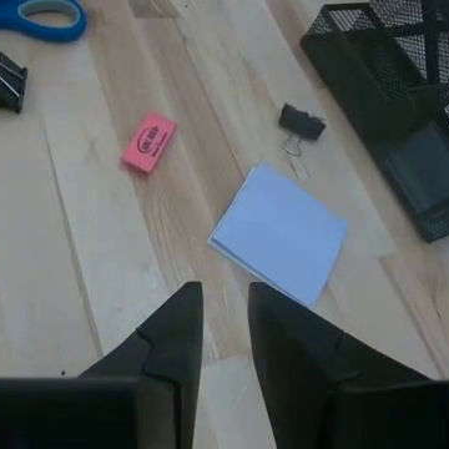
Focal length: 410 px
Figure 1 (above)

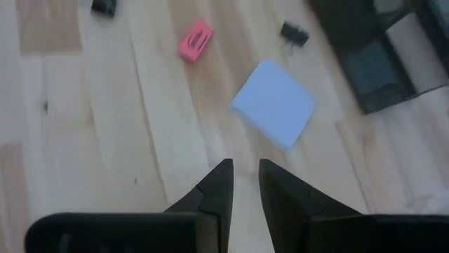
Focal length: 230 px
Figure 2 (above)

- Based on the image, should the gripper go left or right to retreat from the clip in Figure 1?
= right
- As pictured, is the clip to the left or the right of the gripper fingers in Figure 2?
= right
